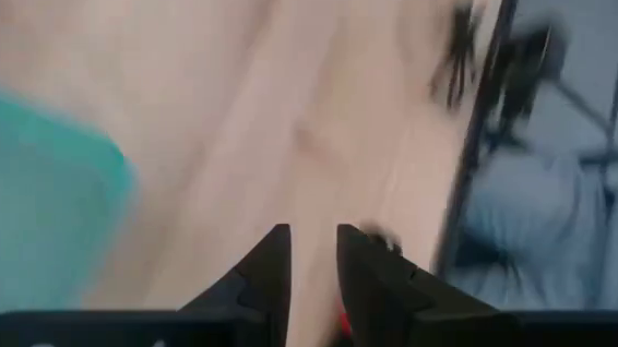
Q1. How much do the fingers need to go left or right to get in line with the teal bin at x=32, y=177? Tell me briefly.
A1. For the teal bin: 0.142 m to the left.

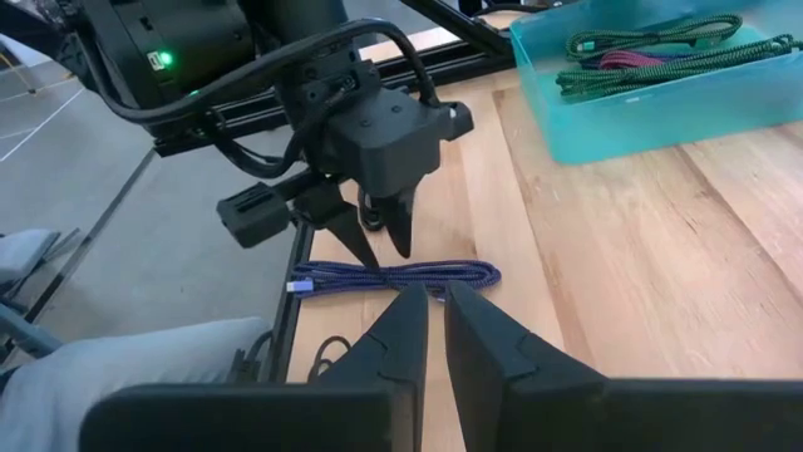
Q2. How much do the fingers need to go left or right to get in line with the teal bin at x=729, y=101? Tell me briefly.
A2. For the teal bin: 0.245 m to the right.

